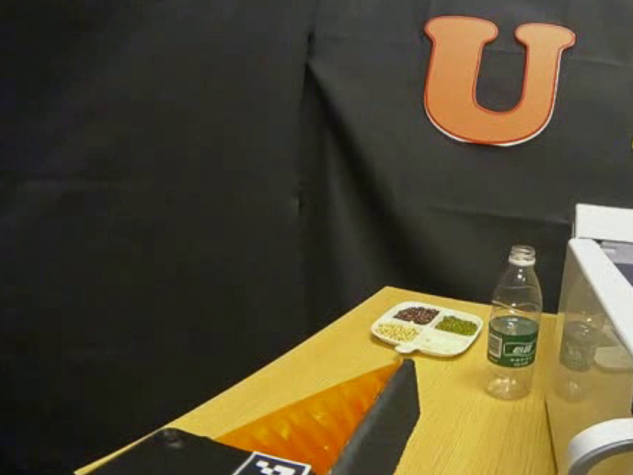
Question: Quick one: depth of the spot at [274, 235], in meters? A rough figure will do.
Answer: 0.96m

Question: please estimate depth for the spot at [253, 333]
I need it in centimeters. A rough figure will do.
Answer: 96cm

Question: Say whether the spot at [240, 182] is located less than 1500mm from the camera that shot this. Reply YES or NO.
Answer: YES

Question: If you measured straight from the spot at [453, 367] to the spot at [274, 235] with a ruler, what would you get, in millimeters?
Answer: 497mm

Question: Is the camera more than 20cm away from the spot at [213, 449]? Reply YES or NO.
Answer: NO

